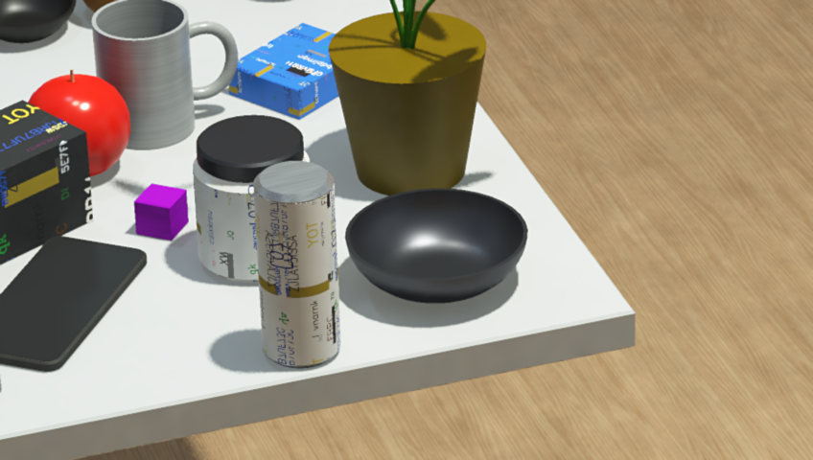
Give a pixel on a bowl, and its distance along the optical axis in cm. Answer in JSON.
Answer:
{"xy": [436, 243], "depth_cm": 259.7}

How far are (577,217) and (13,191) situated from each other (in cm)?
153.3

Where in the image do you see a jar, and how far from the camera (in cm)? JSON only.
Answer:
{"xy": [232, 188], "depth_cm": 253.1}

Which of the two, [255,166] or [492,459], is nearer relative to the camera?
[255,166]

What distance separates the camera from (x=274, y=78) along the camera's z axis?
9.120 ft

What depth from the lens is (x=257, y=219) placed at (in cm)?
243.0

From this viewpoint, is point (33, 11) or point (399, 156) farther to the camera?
point (33, 11)

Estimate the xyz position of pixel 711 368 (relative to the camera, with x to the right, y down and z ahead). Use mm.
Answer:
(312, 141, 3772)

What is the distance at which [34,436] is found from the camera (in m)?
2.419

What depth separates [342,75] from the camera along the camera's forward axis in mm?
2628

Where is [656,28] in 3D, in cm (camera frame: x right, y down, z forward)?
(29.9, -24.2, 443.3)

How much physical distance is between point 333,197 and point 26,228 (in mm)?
285

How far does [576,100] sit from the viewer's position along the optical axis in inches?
168.55

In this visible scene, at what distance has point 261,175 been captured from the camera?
242.9 cm

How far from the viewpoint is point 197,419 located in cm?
245.4

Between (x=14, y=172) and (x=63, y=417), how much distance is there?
227 millimetres

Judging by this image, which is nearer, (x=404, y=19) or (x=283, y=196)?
(x=283, y=196)

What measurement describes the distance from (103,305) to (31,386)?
99mm

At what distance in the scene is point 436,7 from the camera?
4.498 metres
